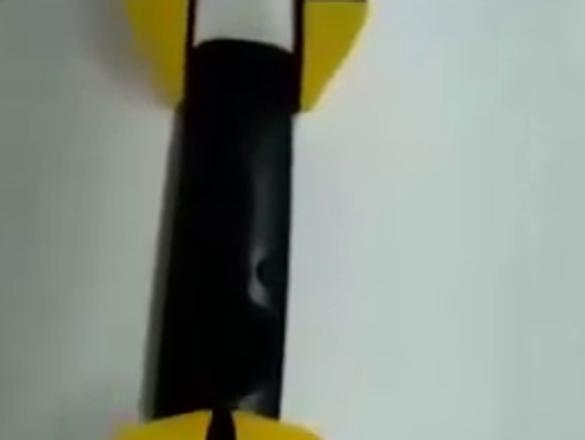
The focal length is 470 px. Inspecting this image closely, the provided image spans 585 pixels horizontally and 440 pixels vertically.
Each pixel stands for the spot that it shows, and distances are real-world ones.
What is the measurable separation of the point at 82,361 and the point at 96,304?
20mm

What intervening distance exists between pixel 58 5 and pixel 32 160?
73 mm

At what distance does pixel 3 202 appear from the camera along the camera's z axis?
0.141 m

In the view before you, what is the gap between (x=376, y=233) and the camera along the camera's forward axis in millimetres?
169

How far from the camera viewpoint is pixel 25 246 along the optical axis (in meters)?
0.139

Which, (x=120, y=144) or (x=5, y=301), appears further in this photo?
(x=120, y=144)

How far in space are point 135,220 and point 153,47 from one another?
0.058 m

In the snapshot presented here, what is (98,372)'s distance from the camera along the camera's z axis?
0.136 metres

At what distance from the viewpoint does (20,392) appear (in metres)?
0.127

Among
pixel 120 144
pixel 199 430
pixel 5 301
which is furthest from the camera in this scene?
pixel 120 144

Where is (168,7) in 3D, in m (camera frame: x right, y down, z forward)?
(-0.036, -0.065, 0.128)

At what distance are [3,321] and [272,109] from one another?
0.117 meters

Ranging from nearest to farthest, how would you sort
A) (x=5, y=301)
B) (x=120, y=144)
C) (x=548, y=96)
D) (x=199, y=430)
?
1. (x=199, y=430)
2. (x=5, y=301)
3. (x=120, y=144)
4. (x=548, y=96)

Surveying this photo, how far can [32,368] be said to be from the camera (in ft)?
0.427

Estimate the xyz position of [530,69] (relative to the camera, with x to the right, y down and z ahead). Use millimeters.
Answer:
(127, -73, 212)

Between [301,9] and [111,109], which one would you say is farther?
[111,109]

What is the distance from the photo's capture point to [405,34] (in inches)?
7.78

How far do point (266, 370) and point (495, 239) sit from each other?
108 mm

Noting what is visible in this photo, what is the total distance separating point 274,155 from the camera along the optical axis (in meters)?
0.152

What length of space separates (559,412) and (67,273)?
205 mm

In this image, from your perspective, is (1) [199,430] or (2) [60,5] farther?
(2) [60,5]

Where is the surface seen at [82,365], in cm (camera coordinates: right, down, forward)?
(-6.6, 4.9, 13.5)

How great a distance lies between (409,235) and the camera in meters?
0.172
